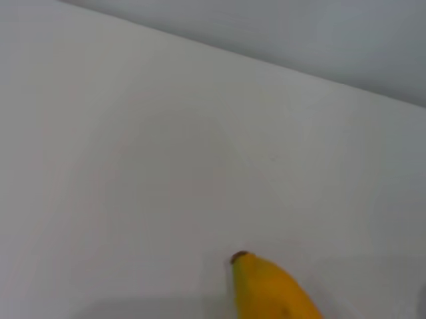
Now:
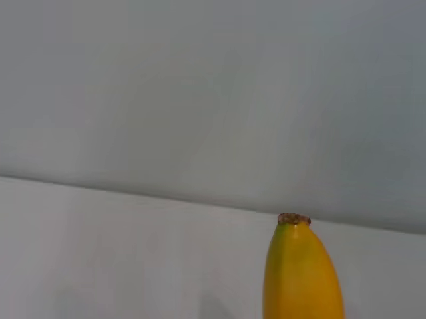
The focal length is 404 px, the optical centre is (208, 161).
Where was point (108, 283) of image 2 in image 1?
[192, 118]
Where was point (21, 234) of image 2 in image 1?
[104, 60]
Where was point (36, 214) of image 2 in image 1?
[118, 46]
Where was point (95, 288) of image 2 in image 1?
[179, 120]
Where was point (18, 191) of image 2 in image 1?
[99, 23]
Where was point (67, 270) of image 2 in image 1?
[151, 99]
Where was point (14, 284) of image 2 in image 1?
[97, 101]
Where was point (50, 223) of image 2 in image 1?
[133, 57]
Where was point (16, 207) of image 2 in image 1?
[98, 36]
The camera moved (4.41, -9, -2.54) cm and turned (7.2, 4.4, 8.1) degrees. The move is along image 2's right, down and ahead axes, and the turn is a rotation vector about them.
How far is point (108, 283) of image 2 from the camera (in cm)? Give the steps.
In image 1: (192, 118)
Lens distortion: small
With the camera's turn undone = (192, 118) rotated by (-7.2, -4.4, -8.1) degrees = (159, 174)
Parallax in y = 174 - 283 = -109 px
Pixels from centre = 174 - 161 = 13 px
Depth = (focal length * move down - pixels from centre * move ahead) / parallax = (404 * (-9) - 13 * (-2.54)) / (-109) = (-3636 - (-33.02)) / (-109) = -3602.98 / (-109) = 33.1 cm
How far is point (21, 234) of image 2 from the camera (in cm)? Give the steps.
In image 1: (104, 60)
Lens distortion: small
With the camera's turn undone = (104, 60) rotated by (-7.2, -4.4, -8.1) degrees = (63, 128)
Parallax in y = 128 - 234 = -106 px
Pixels from centre = 128 - 161 = -33 px
Depth = (focal length * move down - pixels from centre * move ahead) / parallax = (404 * (-9) - (-33) * (-2.54)) / (-106) = (-3636 - 83.82) / (-106) = -3719.82 / (-106) = 35.1 cm
